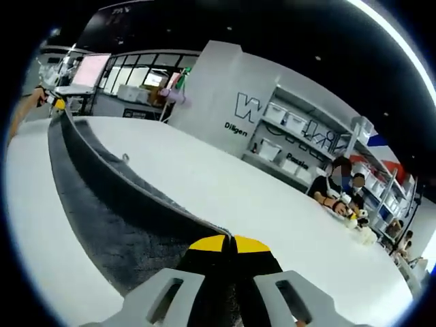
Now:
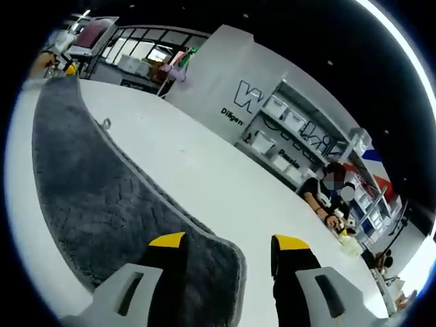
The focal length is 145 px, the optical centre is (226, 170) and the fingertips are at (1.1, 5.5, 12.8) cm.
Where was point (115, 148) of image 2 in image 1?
[137, 178]
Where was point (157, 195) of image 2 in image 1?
[182, 213]
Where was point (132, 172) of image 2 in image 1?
[155, 198]
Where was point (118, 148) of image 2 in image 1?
[139, 178]
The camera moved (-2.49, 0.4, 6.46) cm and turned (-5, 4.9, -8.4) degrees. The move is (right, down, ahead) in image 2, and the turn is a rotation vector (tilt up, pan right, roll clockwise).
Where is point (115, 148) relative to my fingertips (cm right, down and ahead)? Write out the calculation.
Same point in image 1: (137, 178)
Lens distortion: too large to triangulate
Estimated depth ≈ 19.4 cm
Right of the camera ≈ -19.1 cm
Down from the camera ≈ -3.8 cm
Offset = (right, down, depth) - fingertips = (-19.1, -3.8, 19.4) - (1.1, 5.5, 12.8) = (-20.2, -9.3, 6.6) cm
Would closing now pinch that exact spot? no
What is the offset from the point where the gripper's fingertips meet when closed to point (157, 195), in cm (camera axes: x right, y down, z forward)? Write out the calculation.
Same point in image 1: (182, 213)
Lens distortion: small
Corrected for the turn = (182, 213) rotated by (5, -4.9, 8.4) degrees = (164, 193)
Parallax in x = 164 - 157 = 7 px, too small to triangulate
Estimated depth ≈ 18.1 cm
Right of the camera ≈ -9.4 cm
Down from the camera ≈ 3.5 cm
Offset = (right, down, depth) - fingertips = (-9.4, 3.5, 18.1) - (1.1, 5.5, 12.8) = (-10.5, -2.0, 5.3) cm
Would closing now pinch that exact spot? no
